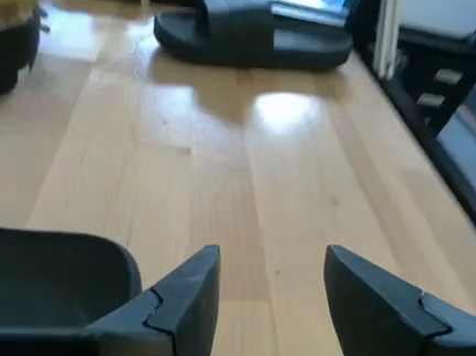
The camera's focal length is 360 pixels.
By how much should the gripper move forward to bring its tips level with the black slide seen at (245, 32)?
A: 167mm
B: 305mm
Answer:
B: 305mm
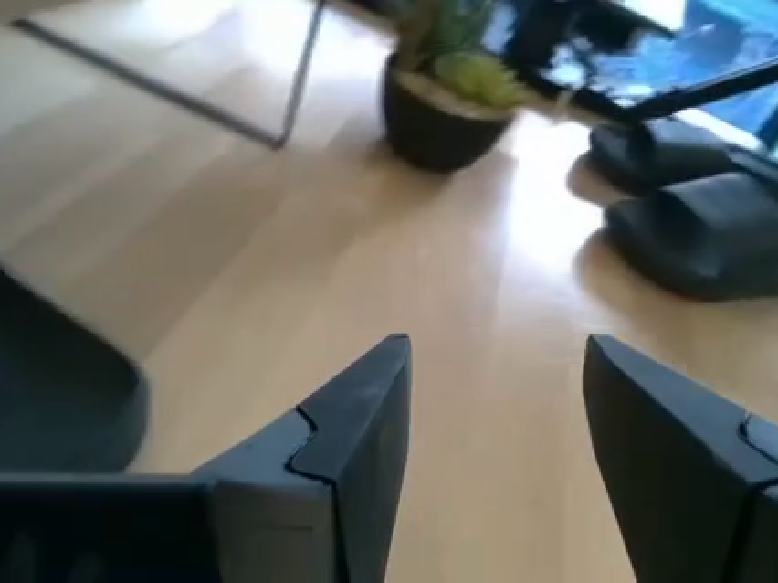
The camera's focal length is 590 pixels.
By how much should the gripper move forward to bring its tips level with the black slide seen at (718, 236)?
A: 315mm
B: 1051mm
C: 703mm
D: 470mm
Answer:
A: 315mm
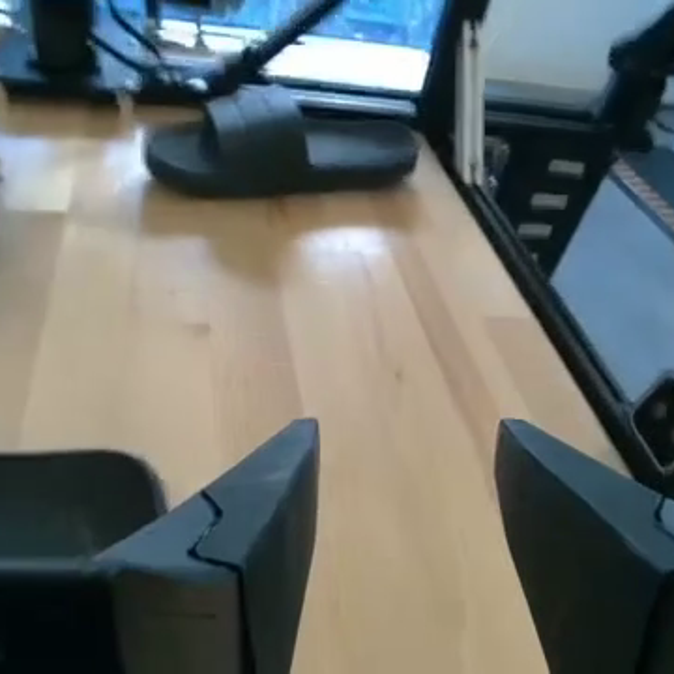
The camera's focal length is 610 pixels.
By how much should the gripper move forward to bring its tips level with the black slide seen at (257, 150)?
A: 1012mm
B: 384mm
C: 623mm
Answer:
B: 384mm
